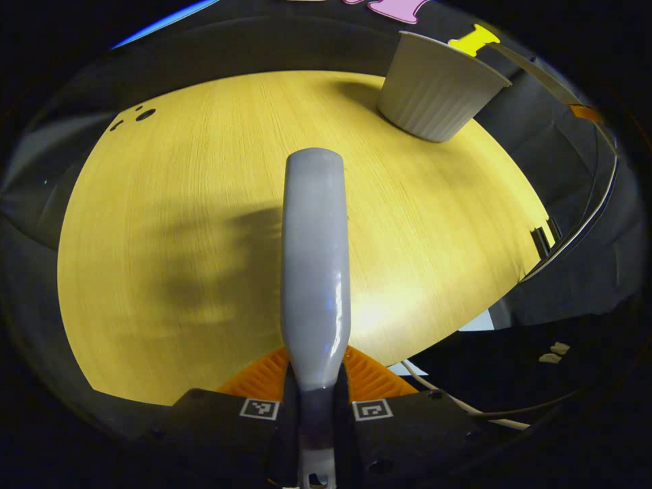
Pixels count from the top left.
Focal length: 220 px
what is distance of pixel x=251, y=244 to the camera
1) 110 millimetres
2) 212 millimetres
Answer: 2
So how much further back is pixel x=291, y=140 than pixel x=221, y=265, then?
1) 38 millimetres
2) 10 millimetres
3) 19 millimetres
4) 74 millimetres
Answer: 4
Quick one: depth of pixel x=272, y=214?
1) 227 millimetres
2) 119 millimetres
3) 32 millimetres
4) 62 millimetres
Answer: 1
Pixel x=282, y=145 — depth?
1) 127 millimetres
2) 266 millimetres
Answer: 2
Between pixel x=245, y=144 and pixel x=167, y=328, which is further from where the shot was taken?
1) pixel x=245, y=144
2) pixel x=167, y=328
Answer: 1
